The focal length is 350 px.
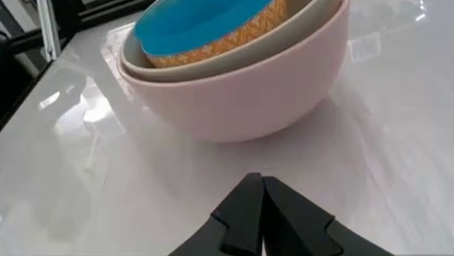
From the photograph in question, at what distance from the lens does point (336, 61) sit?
0.238m

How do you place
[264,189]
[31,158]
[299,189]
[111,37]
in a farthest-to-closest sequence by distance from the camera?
1. [111,37]
2. [31,158]
3. [299,189]
4. [264,189]

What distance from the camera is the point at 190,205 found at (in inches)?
10.51

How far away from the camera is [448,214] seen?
0.200 metres

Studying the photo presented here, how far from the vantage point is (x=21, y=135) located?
451 millimetres

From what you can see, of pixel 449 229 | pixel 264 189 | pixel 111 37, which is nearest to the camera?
pixel 264 189

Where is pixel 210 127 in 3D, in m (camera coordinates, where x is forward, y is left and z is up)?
(0.239, 0.011, 0.000)

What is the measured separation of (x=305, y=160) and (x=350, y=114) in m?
0.063

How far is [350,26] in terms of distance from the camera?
41.6 centimetres

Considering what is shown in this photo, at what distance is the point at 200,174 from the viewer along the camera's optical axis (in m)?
0.291

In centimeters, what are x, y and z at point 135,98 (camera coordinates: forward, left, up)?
(43.3, 11.5, 3.6)

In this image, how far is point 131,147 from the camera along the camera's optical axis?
35.3cm

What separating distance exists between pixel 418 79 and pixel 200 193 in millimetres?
213

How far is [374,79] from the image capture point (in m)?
0.320

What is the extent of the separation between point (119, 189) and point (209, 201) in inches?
3.66

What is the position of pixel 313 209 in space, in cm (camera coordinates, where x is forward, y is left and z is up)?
(7.8, -2.0, -1.8)

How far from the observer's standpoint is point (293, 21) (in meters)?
0.206

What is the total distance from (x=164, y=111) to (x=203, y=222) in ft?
0.277

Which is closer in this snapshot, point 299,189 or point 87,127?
point 299,189

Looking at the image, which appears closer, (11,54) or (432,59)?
(432,59)

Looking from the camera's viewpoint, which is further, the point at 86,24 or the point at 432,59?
the point at 86,24

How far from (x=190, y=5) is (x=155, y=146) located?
138mm

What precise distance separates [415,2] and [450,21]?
0.065 meters
